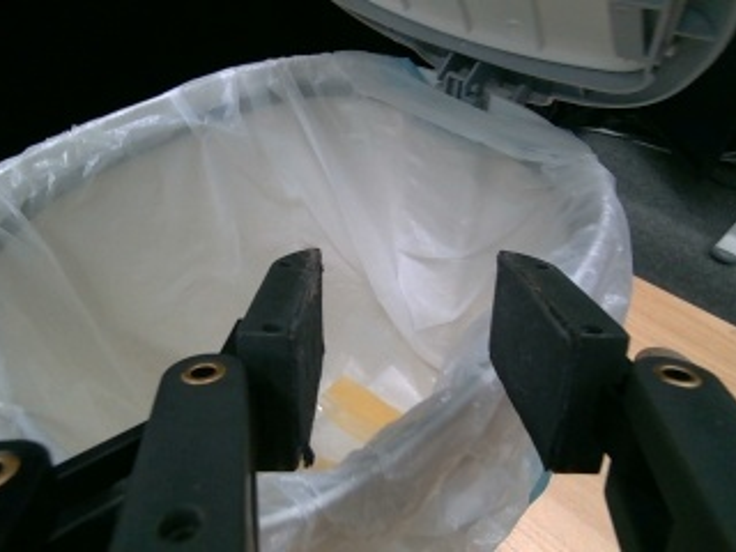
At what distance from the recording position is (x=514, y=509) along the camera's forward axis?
18.2 cm

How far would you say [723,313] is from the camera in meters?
1.22

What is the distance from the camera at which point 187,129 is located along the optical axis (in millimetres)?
226

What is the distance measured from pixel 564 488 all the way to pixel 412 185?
0.759 ft

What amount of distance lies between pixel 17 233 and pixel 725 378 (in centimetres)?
46.5

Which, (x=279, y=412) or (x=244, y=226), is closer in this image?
(x=279, y=412)

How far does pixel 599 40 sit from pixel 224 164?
0.564 feet

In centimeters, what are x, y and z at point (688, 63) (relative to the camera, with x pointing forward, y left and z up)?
(13.1, -8.5, 5.6)

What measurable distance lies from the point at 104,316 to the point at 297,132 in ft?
0.42

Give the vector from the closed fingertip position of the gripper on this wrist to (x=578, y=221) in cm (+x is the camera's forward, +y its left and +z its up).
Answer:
(4.6, -5.8, 2.4)

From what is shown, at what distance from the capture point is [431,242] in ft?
0.86

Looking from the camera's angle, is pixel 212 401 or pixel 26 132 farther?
pixel 26 132

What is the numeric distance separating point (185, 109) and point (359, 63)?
83 millimetres

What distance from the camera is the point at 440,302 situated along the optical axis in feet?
0.91

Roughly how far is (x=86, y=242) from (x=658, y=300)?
44.5 cm

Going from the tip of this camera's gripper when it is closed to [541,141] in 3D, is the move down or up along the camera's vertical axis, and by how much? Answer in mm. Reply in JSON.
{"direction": "up", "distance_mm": 55}

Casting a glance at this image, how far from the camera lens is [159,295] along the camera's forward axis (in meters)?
0.26

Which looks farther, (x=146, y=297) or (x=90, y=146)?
(x=146, y=297)

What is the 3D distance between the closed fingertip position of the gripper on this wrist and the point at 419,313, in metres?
0.18

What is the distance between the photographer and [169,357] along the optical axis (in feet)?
0.92

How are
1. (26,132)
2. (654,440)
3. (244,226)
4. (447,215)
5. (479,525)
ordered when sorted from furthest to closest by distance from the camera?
(26,132)
(244,226)
(447,215)
(479,525)
(654,440)

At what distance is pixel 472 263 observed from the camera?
0.25m

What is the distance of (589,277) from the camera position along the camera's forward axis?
0.14 m

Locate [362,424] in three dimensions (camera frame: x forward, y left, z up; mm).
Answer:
(334, 4, -99)

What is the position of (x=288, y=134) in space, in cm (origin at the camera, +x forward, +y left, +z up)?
(25.5, 4.0, 7.2)

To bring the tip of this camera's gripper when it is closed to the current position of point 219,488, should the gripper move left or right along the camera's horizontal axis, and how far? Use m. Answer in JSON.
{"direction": "left", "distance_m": 0.024}

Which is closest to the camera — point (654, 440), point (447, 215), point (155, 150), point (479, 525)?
point (654, 440)
